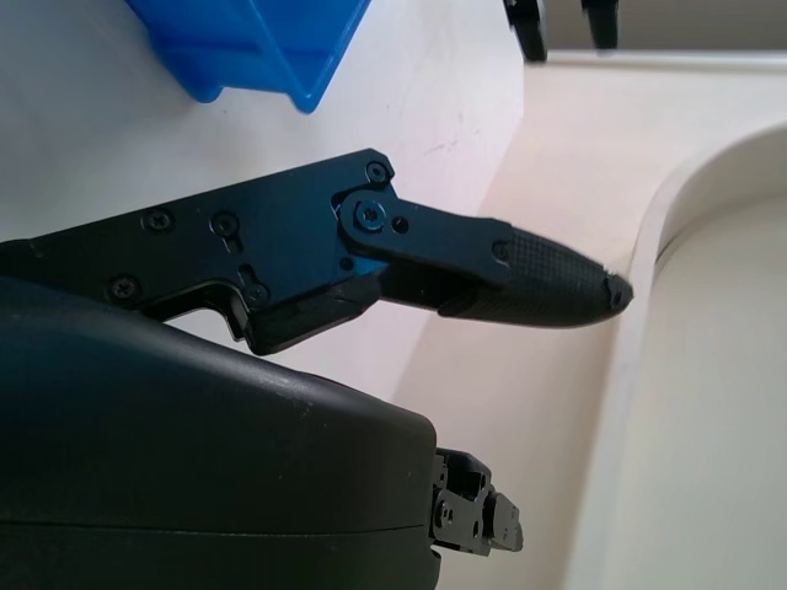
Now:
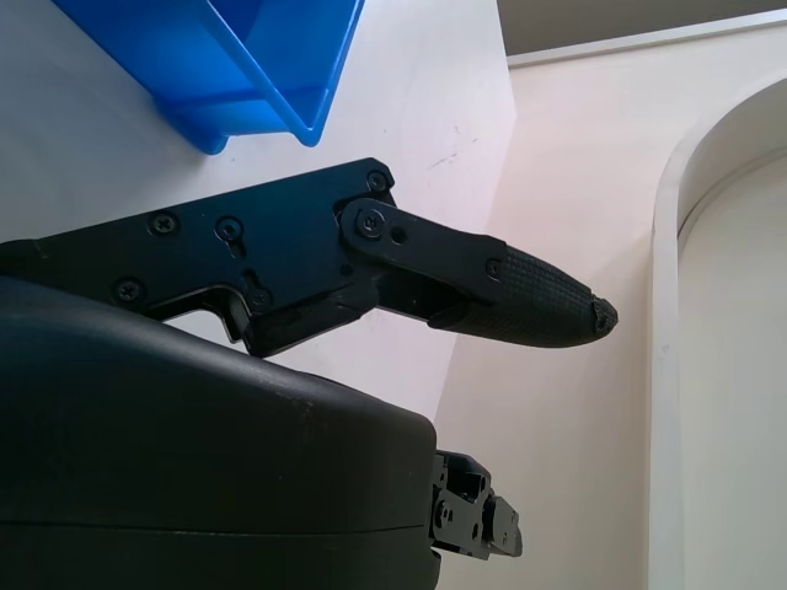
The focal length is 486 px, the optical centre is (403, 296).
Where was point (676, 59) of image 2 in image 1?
[686, 85]
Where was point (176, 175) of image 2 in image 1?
[163, 118]
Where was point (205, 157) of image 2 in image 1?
[197, 105]
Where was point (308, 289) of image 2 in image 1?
moved
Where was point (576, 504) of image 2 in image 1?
[515, 503]
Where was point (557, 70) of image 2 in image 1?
[569, 75]
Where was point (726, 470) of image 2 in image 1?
[660, 490]
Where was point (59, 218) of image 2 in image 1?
[30, 143]
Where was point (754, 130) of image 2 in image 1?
[746, 169]
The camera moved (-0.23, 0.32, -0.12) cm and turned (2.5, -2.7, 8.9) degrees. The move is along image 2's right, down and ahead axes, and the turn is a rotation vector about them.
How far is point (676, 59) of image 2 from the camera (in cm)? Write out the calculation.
Same point in image 1: (686, 85)
Lens distortion: small
Without the rotation = (686, 85) rotated by (-2.5, 2.7, -8.9) degrees = (676, 61)
Shift in y = 61 - 59 = 2 px, too small to triangulate
Depth by eye ≈ 76.6 cm
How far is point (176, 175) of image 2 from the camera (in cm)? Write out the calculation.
Same point in image 1: (163, 118)
Lens distortion: small
Without the rotation = (163, 118) rotated by (-2.5, 2.7, -8.9) degrees = (172, 181)
Shift in y = 181 - 175 = 6 px, too small to triangulate
Depth by eye ≈ 24.9 cm
